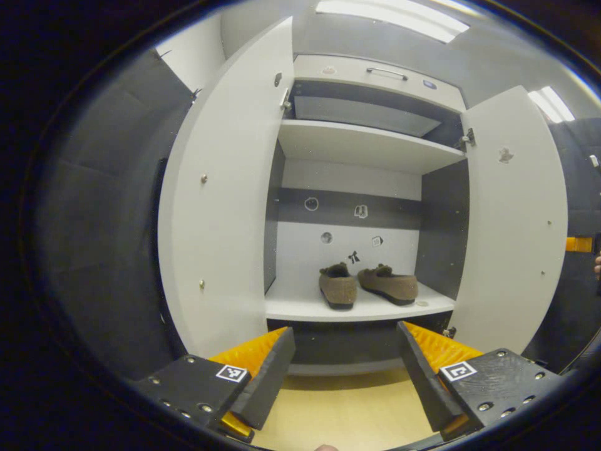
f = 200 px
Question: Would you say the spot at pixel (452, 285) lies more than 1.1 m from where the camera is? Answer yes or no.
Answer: No.

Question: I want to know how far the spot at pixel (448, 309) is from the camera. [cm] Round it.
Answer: 40 cm.

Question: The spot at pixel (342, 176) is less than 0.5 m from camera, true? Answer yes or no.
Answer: No.

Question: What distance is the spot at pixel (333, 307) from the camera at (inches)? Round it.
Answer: 18 in.

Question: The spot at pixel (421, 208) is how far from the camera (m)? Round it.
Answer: 0.65 m.

